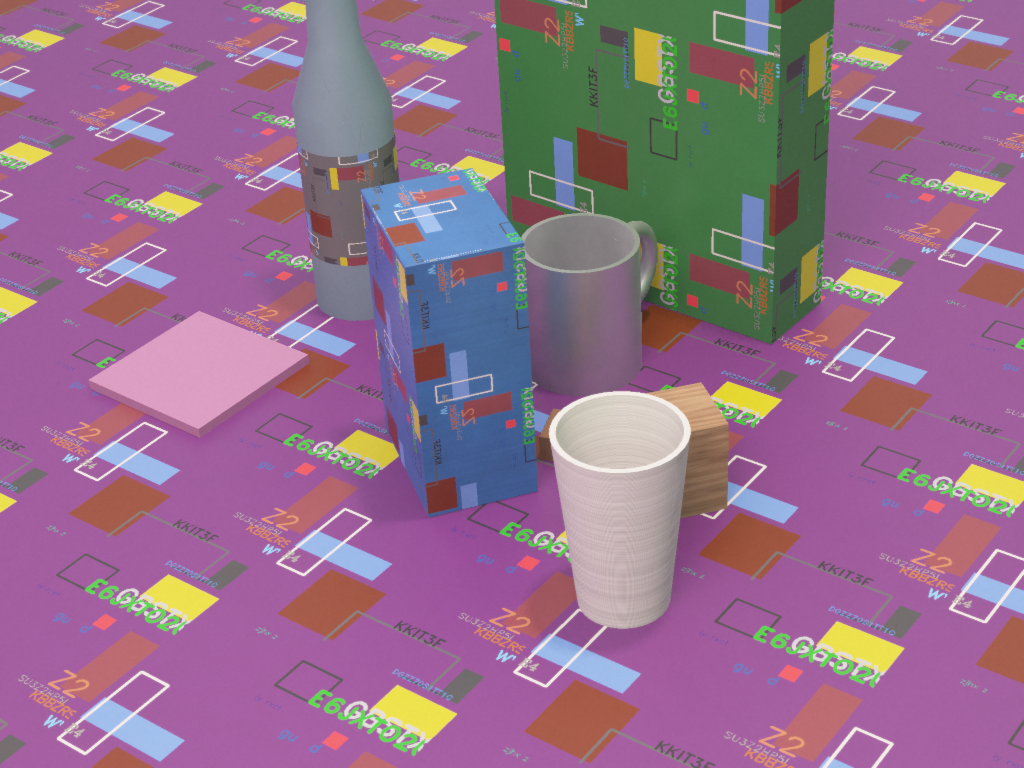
checking depth order, the mug seen at (587, 304) or the cup seen at (621, 503) nearer the camera? Answer: The cup.
How far is the tile seen at (199, 373) from where the picture was taken, in millimeters? Answer: 1143 mm.
Which one's nearer, the box seen at (452, 339) or the point at (304, 141)? Answer: The box seen at (452, 339).
what is distance between the tile seen at (199, 373) and the point at (801, 23)
(Unit: millimeters) Answer: 409 mm.
I'd like the distance from the camera to the point at (946, 458). (Unit: millimeters) Answer: 1044 mm.
From this vantage point, how far off is the point at (461, 413), in millimeters? Answer: 994 mm.
How far do you reckon the cup seen at (621, 503) is from the mug seen at (587, 304), in millimeters? Answer: 216 mm.
